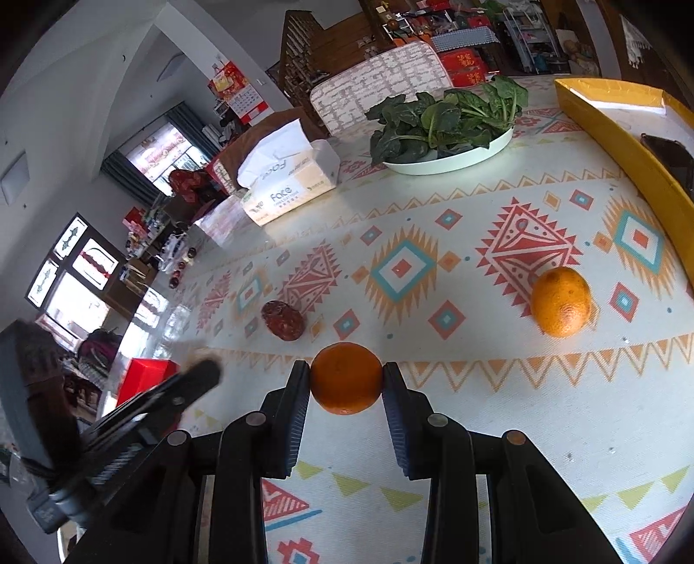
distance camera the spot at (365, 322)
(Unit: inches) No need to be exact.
7 inches, roughly.
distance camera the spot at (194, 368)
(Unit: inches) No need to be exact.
6 inches, roughly.
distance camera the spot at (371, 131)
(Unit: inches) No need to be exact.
16 inches, roughly.
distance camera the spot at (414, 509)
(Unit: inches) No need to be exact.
4 inches, roughly.
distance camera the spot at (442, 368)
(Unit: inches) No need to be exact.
5 inches, roughly.
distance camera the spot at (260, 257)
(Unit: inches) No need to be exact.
13 inches, roughly.
